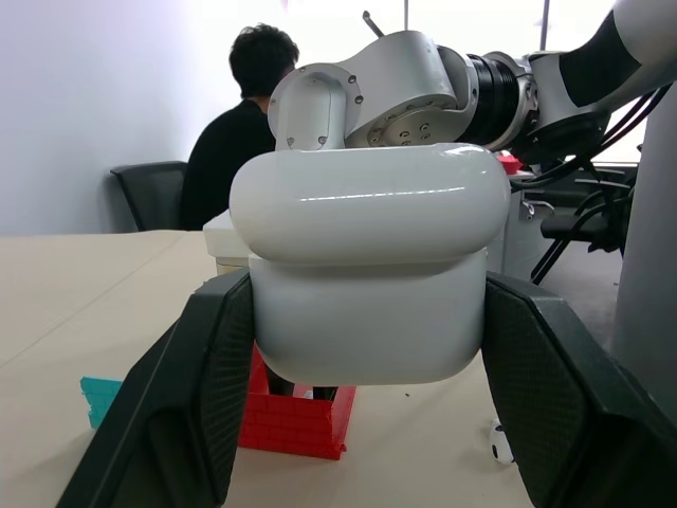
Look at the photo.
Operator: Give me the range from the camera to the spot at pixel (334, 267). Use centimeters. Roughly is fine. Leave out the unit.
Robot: 8
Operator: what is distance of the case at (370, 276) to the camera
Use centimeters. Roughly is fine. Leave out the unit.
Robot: 8
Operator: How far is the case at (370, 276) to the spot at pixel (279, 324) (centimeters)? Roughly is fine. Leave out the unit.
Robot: 2
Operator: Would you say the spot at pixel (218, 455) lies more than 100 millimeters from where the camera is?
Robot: No.
